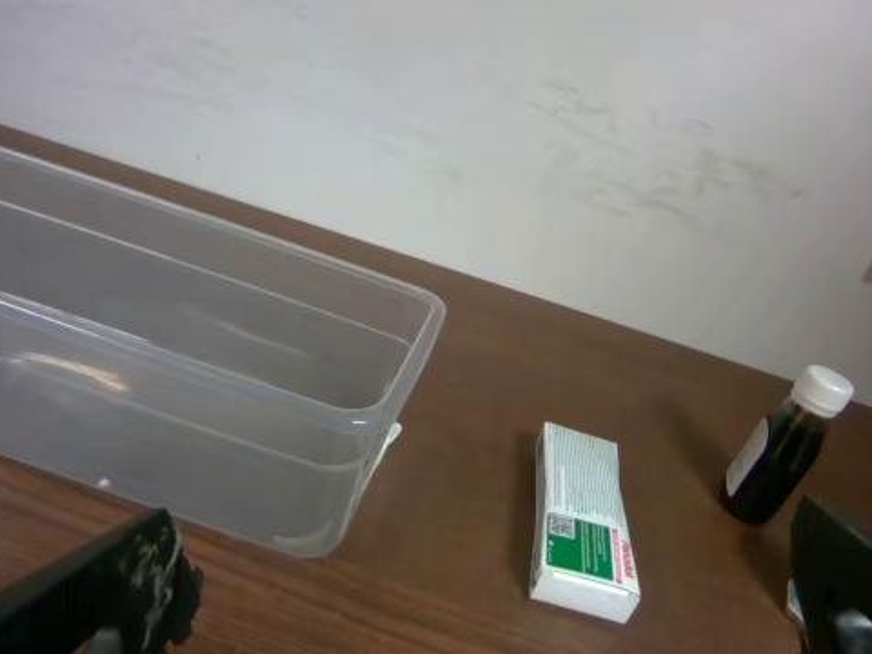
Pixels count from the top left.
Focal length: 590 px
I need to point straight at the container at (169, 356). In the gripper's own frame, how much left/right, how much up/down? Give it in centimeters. You'd move 11.9 centimeters left and 3.9 centimeters down.
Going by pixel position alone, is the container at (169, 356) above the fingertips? Yes.
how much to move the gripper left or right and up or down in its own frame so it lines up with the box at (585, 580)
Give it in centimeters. Move 6.0 centimeters right and 16.2 centimeters down.
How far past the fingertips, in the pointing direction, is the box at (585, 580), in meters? That'd be 0.138 meters.
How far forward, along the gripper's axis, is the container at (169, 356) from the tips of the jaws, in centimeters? Around 13.8 centimeters forward.
